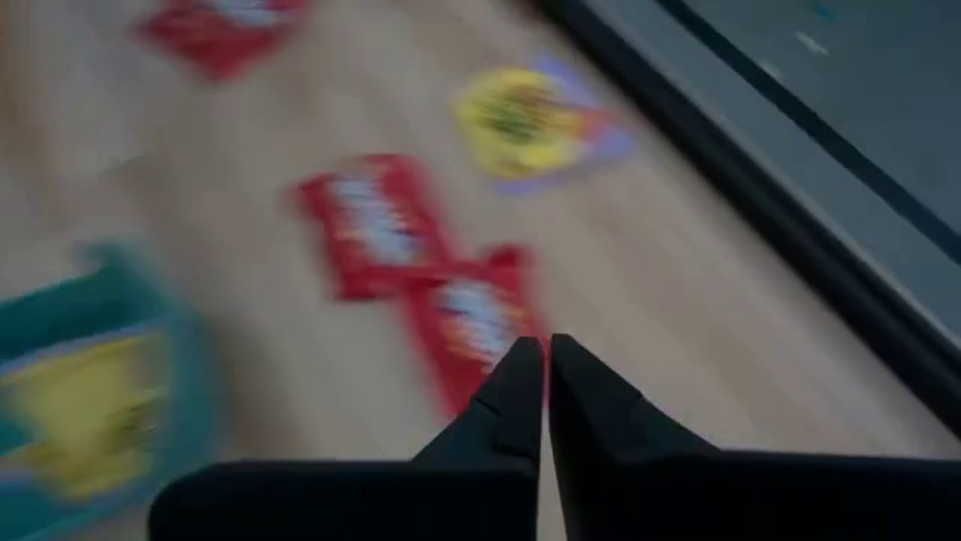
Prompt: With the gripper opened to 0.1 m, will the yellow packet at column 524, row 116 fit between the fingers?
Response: Yes

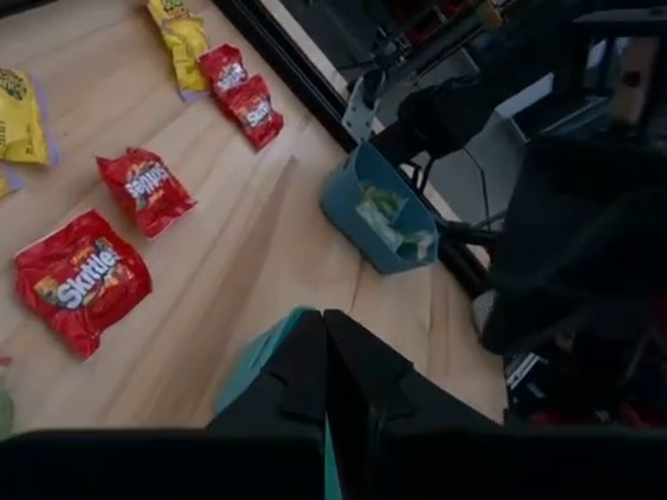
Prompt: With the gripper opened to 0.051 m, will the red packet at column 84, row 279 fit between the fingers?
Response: No

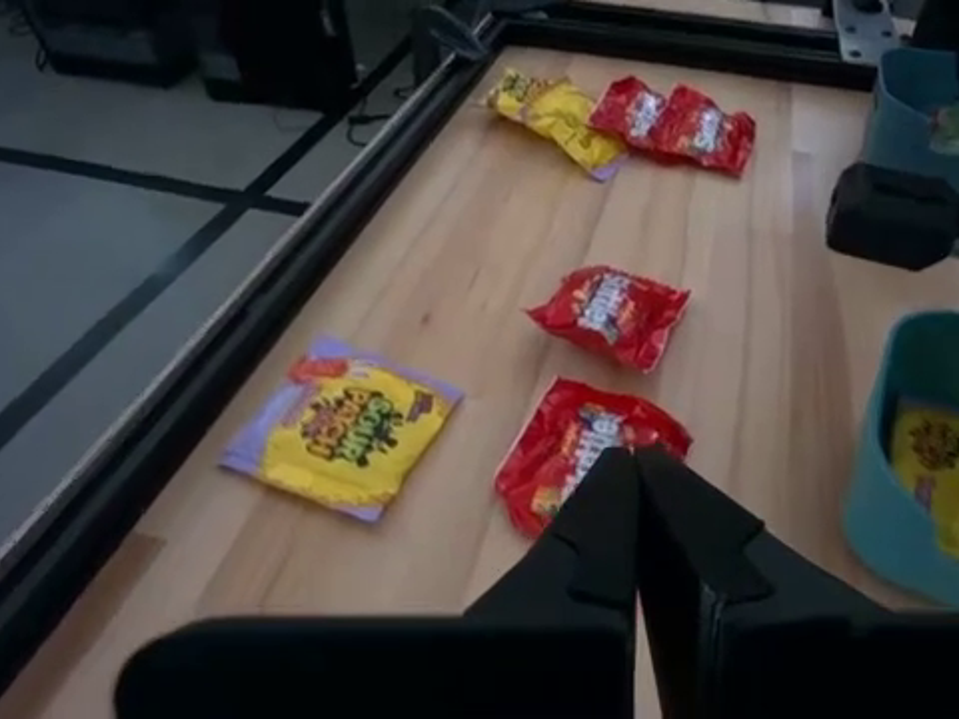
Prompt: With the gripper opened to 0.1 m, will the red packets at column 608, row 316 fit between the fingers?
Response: Yes

